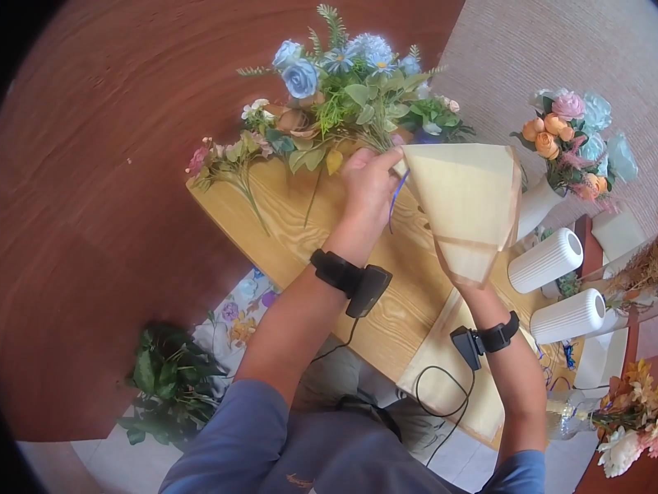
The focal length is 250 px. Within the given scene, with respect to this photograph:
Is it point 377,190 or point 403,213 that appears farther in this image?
point 403,213

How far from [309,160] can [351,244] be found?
0.444ft

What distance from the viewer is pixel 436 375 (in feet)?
1.339

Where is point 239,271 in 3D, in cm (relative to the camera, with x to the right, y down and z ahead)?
(-43.0, 11.3, 116.0)

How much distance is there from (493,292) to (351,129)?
303 millimetres

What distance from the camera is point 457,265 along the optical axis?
255 millimetres

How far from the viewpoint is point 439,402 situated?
385 millimetres

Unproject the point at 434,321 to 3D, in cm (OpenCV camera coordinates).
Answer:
(21.1, 14.9, 46.2)

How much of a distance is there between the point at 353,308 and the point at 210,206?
1.454 feet

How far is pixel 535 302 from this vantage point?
0.496 m

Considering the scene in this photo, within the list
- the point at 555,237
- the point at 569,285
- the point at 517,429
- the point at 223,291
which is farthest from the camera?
the point at 223,291

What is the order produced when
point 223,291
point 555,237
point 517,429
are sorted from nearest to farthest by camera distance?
point 517,429 → point 555,237 → point 223,291

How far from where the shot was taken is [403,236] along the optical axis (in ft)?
1.770

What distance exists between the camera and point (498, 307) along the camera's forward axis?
28.5 cm

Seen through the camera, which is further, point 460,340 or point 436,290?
point 436,290

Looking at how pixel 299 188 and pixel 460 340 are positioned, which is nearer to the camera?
pixel 460 340

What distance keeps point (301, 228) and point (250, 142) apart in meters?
0.237

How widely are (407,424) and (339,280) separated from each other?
46.1 cm

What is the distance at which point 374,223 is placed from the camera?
31.6 cm

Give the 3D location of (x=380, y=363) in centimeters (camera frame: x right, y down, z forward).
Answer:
(9.1, 21.5, 42.3)

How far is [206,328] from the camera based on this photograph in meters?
1.076

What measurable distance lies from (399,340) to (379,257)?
173 millimetres

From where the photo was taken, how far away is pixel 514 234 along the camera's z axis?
0.216 meters
